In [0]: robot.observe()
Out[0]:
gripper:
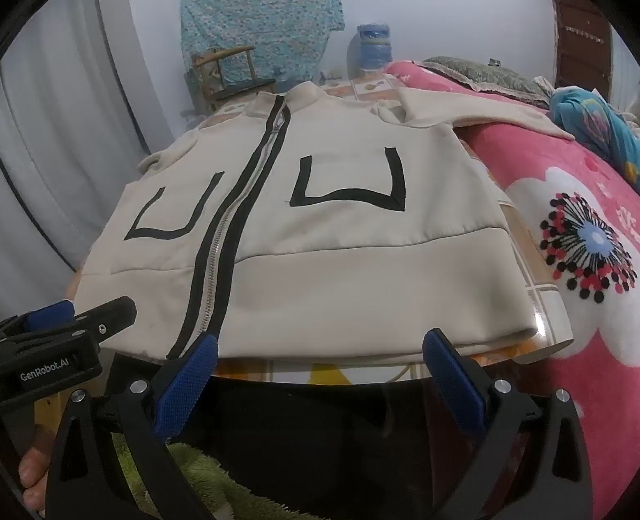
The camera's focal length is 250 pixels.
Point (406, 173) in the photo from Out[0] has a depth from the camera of 25.7 cm.
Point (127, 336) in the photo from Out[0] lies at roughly 17.9 cm from the camera.
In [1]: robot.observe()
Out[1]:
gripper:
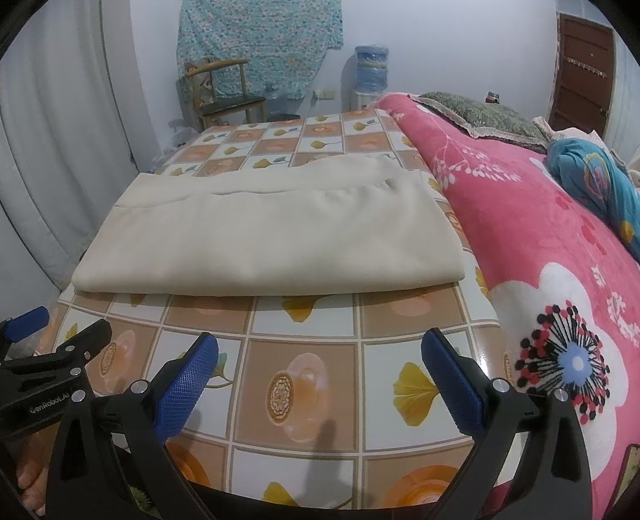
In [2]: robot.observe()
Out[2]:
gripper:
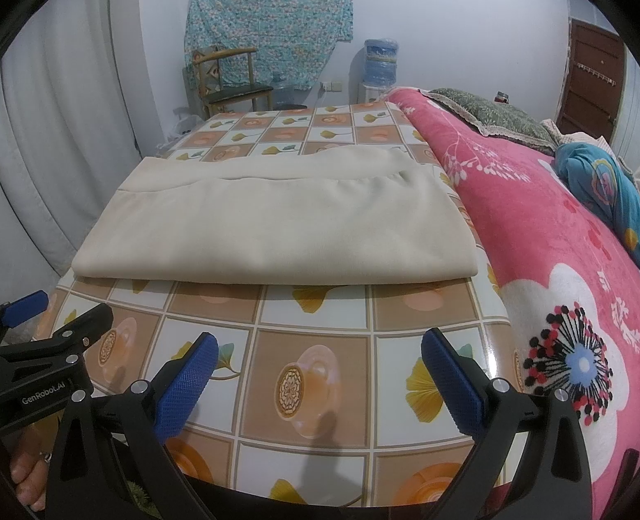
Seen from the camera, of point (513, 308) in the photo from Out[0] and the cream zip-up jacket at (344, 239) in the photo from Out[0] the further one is the cream zip-up jacket at (344, 239) in the photo from Out[0].
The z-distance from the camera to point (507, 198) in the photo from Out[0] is 20.5 cm.
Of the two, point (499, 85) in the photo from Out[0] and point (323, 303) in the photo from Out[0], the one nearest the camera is point (323, 303) in the photo from Out[0].
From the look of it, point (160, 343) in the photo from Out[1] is 20.5 cm from the camera.
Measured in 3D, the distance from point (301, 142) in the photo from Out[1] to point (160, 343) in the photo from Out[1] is 48.1 cm.
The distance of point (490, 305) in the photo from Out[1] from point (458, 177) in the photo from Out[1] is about 23.2 cm.
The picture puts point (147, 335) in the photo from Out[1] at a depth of 21.0 cm.
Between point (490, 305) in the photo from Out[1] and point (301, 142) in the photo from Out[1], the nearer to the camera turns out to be point (490, 305) in the photo from Out[1].
